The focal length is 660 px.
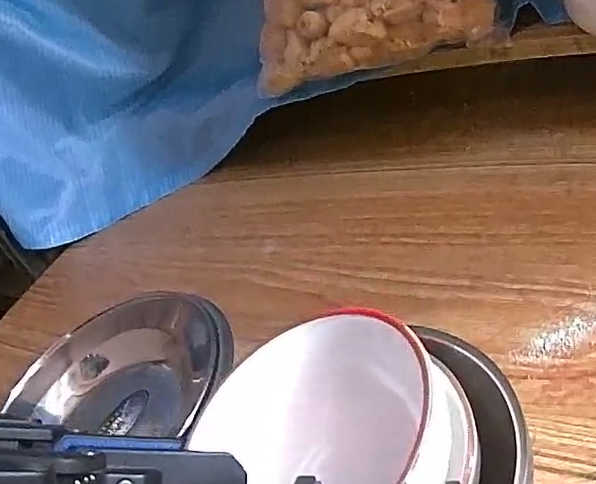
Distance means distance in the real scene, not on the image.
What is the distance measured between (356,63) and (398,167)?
8.1 cm

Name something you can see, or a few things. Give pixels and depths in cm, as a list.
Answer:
- steel bowl (498, 431): 16.3 cm

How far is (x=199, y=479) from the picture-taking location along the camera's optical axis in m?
0.171

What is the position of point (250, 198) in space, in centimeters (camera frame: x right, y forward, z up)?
(-3.6, 49.8, 3.3)

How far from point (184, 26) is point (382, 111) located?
18.8 cm

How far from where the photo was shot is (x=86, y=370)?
1.215 feet

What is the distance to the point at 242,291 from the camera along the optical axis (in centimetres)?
39.6

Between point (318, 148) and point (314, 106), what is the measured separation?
8.8cm

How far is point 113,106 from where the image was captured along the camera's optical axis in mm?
592

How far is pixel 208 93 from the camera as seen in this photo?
1.761 feet

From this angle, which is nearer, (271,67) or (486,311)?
(486,311)

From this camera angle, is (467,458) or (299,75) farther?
(299,75)

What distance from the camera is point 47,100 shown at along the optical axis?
572 millimetres

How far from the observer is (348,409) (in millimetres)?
182

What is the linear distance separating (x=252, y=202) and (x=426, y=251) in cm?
18.4

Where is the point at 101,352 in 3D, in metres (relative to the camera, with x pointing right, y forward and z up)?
(-0.116, 0.373, -0.061)

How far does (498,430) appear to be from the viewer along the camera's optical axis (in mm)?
163

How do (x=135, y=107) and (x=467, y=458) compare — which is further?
(x=135, y=107)
